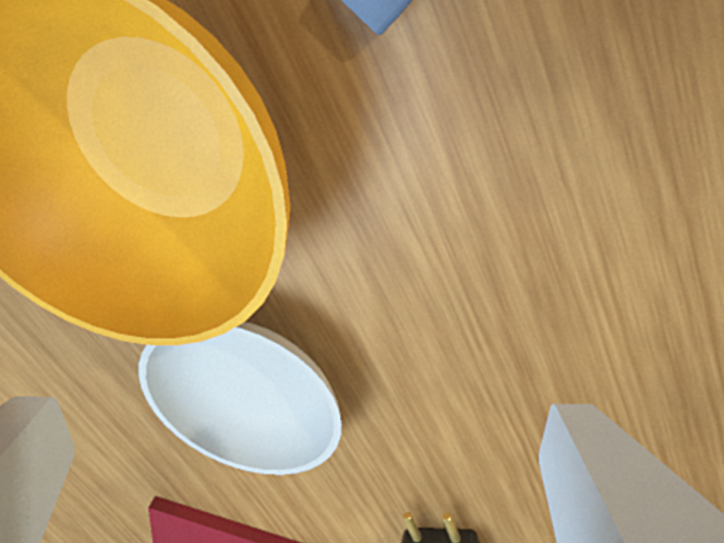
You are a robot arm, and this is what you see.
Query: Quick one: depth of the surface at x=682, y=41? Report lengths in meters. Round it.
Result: 0.15 m
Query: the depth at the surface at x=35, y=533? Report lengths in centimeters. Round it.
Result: 9 cm
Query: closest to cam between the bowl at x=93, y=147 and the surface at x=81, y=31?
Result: the surface at x=81, y=31
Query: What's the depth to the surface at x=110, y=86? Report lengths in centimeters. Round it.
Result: 19 cm
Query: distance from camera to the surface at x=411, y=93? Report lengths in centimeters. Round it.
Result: 17 cm
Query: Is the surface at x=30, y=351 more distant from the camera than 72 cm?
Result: no
